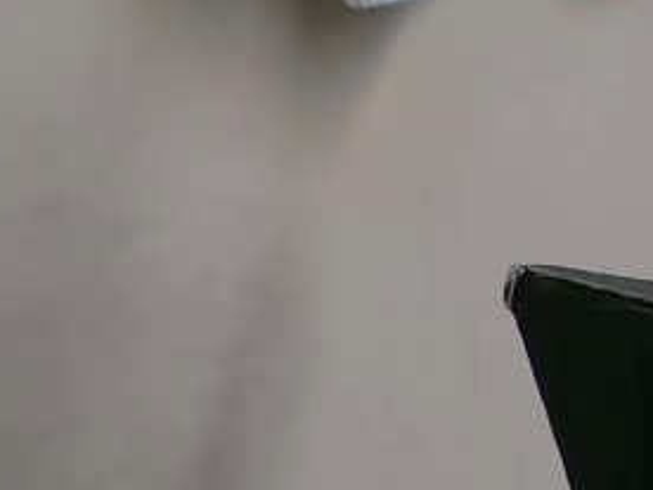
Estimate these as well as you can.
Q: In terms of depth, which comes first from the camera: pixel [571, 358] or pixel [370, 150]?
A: Pixel [571, 358]
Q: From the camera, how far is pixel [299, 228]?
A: ~19.6 cm
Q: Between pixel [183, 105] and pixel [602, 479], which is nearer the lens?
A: Pixel [602, 479]
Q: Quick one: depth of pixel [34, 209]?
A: ~16.0 cm
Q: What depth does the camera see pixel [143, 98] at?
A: ~17.6 cm
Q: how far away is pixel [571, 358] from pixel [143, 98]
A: ~10.7 cm
